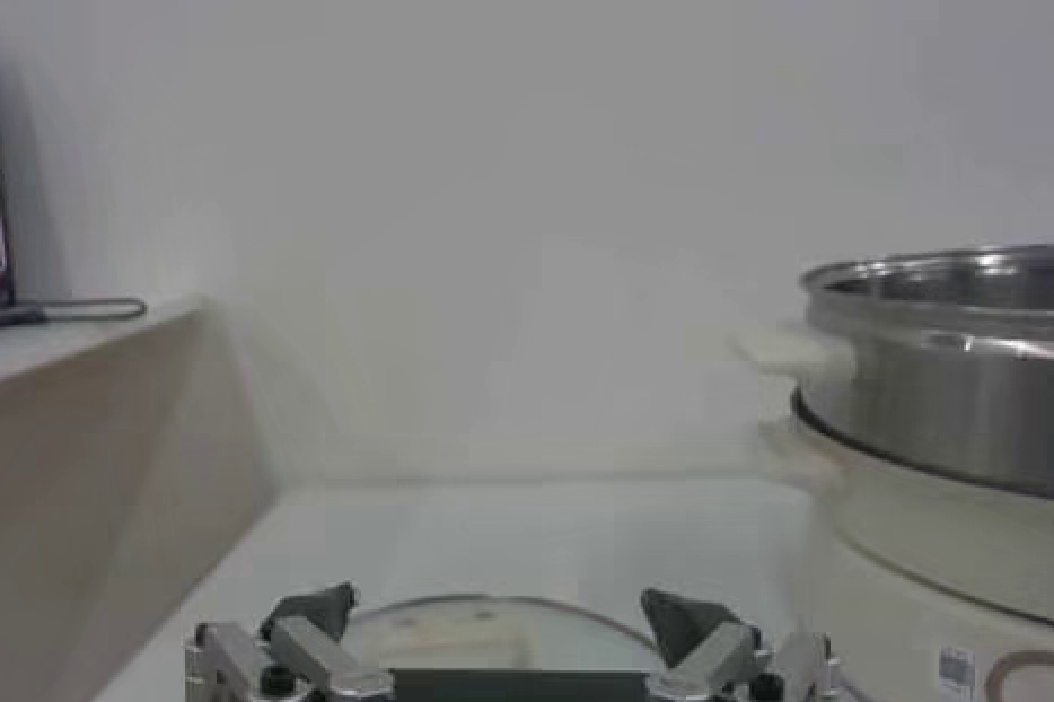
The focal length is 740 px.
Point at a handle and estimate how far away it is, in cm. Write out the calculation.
Pixel: (788, 351)
Endpoints: (736, 353), (854, 353)
Size in the image = 854 − 736 = 118 px
Real size ≈ 5.6 cm
Distance = focal length × real size ÷ size in the image = 740 × 5.6 ÷ 118 = 35.1 cm
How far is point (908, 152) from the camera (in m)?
0.628
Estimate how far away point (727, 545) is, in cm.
58.2
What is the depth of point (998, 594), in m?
0.313
